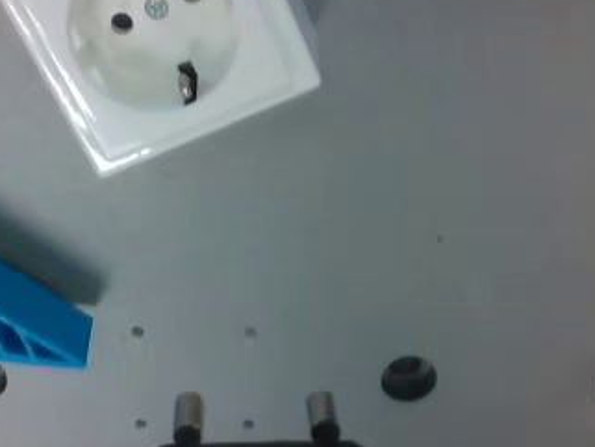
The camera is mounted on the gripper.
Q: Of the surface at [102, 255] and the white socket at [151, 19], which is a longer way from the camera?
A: The surface at [102, 255]
